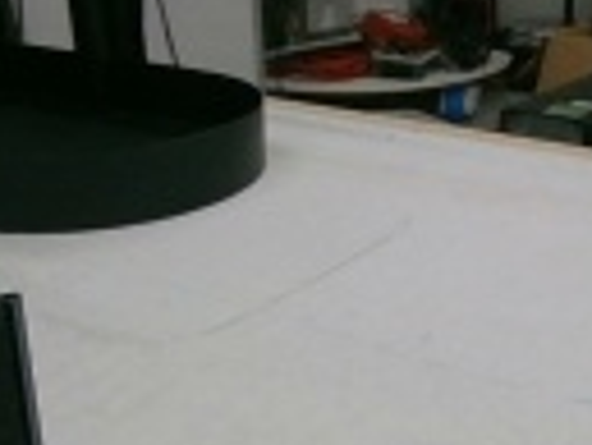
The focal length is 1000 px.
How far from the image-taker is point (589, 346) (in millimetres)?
278

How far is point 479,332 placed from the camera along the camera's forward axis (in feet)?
0.954

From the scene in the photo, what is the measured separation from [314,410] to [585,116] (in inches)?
58.27

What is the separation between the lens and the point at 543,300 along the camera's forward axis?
30.8 centimetres

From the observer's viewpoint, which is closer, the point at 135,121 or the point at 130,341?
the point at 130,341

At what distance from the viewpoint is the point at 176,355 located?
289 mm

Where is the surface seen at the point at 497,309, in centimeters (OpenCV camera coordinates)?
(6.3, 2.7, 30.3)

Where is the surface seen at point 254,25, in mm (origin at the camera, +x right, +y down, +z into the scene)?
(-94, -491, 2571)

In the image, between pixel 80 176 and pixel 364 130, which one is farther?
pixel 364 130

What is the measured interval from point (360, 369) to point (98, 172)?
0.154m

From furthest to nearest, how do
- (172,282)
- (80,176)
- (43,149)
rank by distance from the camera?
(43,149)
(80,176)
(172,282)

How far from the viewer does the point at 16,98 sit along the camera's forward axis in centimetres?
59.4

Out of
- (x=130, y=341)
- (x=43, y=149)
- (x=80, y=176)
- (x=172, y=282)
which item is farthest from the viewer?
(x=43, y=149)

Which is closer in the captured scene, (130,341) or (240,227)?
(130,341)

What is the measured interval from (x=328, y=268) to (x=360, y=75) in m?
2.614

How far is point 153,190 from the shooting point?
393 millimetres

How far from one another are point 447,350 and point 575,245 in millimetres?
92

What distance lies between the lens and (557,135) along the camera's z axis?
1.620 meters

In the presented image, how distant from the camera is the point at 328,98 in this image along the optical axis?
281.7 cm

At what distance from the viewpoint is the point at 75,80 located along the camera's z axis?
1.875 feet

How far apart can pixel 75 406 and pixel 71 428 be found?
12mm

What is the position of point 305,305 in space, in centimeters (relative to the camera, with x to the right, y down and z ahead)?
(0.4, 2.6, 31.7)

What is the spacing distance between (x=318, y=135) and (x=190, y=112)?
0.223 feet
